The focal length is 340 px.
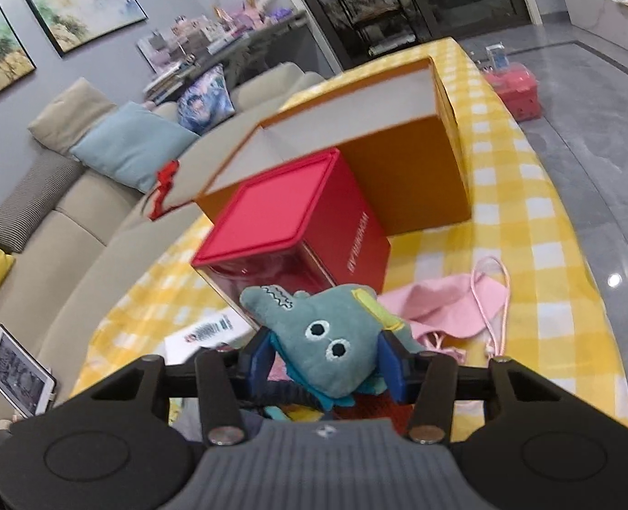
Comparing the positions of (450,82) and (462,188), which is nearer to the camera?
(462,188)

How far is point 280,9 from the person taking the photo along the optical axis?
209.9 centimetres

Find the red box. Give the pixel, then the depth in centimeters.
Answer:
(288, 227), 22.8 centimeters

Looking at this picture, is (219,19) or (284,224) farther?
(219,19)

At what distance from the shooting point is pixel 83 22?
1.21m

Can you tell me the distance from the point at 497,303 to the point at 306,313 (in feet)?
0.52

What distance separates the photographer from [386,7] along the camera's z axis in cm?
190.5

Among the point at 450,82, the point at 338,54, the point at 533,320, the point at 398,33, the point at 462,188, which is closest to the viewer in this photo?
the point at 533,320

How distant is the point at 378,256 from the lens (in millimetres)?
299

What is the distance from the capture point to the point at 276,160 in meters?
0.54

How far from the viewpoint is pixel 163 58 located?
1697 millimetres

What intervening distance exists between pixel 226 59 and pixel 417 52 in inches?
45.09

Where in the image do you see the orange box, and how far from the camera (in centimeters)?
[402,167], 27.8 centimeters

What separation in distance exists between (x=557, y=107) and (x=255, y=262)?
4.330ft

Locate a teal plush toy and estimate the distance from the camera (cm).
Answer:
(324, 336), 13.5 cm

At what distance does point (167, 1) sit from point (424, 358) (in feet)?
9.06

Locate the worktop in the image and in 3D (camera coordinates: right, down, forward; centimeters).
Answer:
(538, 268), at (17.4, 1.0, 22.5)

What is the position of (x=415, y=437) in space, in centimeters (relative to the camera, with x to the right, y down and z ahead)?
(2.0, 3.7, 5.9)

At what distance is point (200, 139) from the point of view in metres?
1.35

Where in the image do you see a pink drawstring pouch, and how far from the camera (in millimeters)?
(447, 308), 239 millimeters

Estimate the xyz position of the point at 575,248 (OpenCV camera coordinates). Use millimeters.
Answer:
(209, -5, 215)

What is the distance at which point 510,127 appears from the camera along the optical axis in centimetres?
36.8
